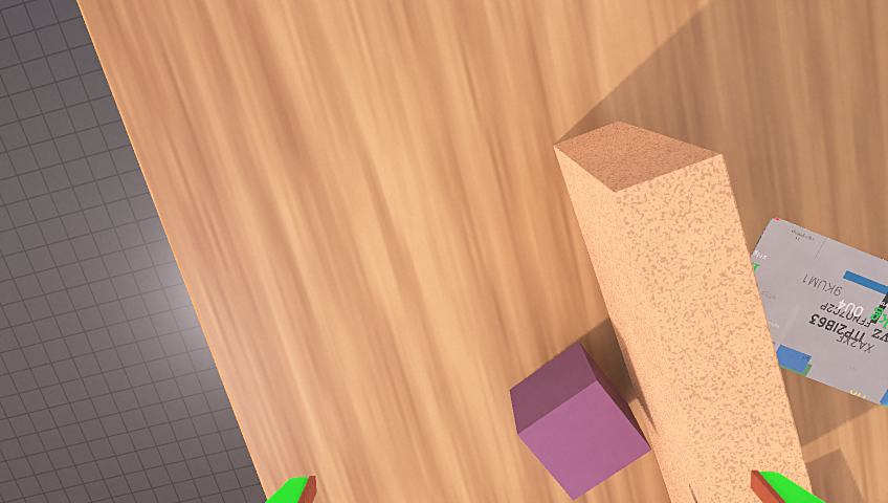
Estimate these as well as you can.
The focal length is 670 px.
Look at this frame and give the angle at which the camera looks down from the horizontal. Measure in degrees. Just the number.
75
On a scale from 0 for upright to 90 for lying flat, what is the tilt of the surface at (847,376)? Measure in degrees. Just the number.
90
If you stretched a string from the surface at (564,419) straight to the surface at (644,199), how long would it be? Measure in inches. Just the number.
4.4
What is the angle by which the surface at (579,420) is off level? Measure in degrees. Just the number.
0
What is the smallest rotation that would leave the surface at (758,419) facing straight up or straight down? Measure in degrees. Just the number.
0
